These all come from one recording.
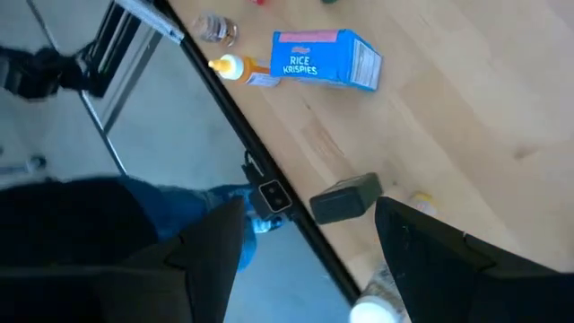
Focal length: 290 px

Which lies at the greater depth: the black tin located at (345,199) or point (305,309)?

point (305,309)

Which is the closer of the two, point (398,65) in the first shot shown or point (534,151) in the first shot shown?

point (534,151) in the first shot shown

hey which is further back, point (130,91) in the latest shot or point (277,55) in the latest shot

point (130,91) in the latest shot

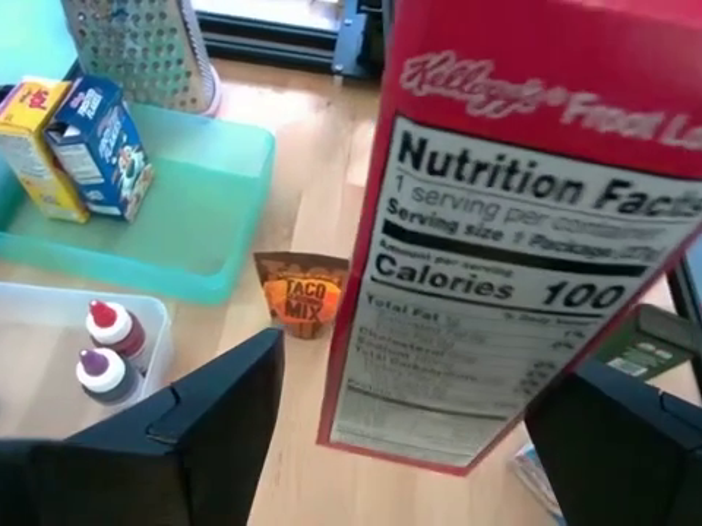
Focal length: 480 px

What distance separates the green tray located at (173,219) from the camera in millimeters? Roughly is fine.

502

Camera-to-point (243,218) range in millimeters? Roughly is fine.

512

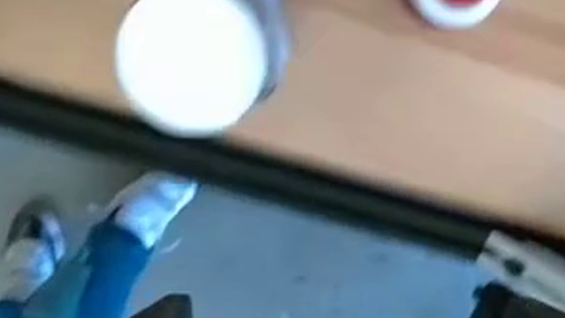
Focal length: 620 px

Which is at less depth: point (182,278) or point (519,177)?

point (519,177)

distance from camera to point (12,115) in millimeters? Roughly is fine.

314

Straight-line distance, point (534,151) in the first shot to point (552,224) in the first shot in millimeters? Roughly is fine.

72

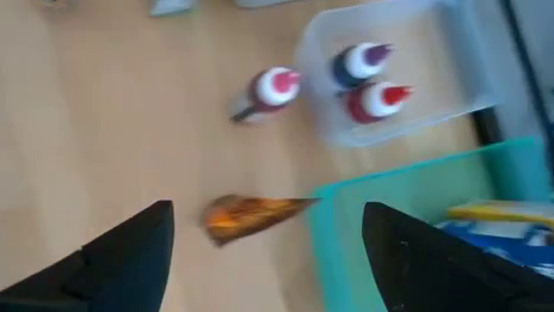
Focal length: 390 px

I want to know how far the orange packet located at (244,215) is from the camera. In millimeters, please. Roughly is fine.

292

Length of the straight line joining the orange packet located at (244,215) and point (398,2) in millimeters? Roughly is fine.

265

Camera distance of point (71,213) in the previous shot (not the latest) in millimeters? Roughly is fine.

1280

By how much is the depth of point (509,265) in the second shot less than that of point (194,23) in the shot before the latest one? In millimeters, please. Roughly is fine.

126

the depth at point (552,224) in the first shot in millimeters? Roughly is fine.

275

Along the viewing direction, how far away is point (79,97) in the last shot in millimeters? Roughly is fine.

331

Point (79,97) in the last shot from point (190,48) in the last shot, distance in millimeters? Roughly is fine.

114

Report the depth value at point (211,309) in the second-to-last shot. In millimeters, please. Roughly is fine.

1307

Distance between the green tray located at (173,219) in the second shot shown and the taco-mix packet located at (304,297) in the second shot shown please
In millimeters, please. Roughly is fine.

199

